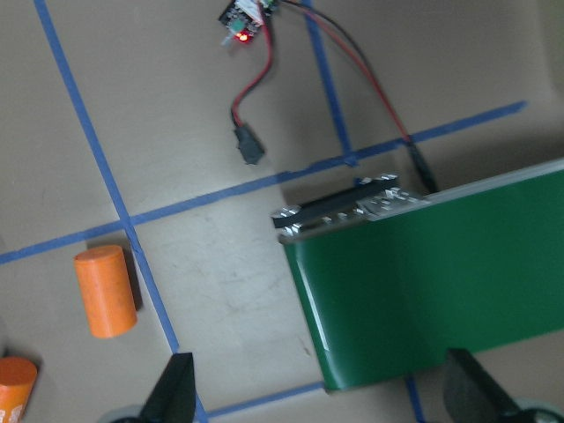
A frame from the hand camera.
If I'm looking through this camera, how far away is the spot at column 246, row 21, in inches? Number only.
14.8
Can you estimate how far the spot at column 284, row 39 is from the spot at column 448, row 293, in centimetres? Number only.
28.1
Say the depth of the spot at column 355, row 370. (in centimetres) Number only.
38.0
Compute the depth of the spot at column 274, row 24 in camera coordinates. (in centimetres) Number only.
38.5
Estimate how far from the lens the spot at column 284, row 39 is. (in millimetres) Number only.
388
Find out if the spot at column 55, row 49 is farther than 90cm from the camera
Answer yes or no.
No.
